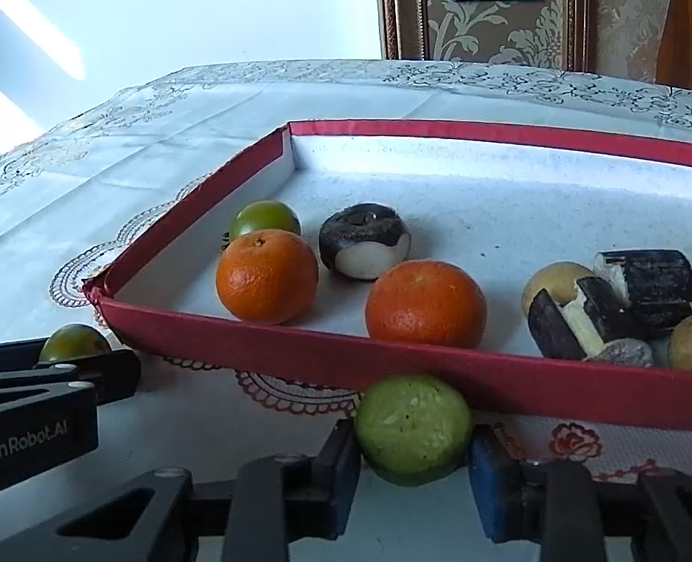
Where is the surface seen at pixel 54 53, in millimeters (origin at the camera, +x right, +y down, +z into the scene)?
(-539, -410, 839)

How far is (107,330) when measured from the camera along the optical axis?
0.812ft

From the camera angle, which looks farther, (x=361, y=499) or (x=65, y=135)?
(x=65, y=135)

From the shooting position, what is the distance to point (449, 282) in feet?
0.623

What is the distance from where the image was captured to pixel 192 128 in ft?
1.650

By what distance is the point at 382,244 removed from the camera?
9.48 inches

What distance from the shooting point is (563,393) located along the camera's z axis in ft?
0.515

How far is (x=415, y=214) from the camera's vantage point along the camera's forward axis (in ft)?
0.986

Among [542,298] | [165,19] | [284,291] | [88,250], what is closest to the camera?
[542,298]

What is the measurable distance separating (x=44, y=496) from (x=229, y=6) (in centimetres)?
88.9

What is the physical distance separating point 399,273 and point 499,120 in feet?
0.910

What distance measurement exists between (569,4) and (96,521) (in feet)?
3.600

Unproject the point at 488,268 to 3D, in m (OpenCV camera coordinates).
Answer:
(0.065, -0.006, 0.248)

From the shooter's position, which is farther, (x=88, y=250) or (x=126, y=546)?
(x=88, y=250)

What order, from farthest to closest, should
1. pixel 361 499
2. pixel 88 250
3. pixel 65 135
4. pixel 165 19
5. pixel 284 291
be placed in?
pixel 165 19
pixel 65 135
pixel 88 250
pixel 284 291
pixel 361 499

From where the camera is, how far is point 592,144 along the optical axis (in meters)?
0.290

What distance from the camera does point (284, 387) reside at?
0.669 feet

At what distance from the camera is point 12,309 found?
0.280 m

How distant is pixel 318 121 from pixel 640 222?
8.09 inches

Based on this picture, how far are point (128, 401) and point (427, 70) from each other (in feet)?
1.693

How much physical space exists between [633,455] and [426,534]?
0.071 meters

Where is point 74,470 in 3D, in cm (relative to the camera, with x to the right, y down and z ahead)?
(-10.3, 6.9, 17.9)

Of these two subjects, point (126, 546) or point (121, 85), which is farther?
point (121, 85)
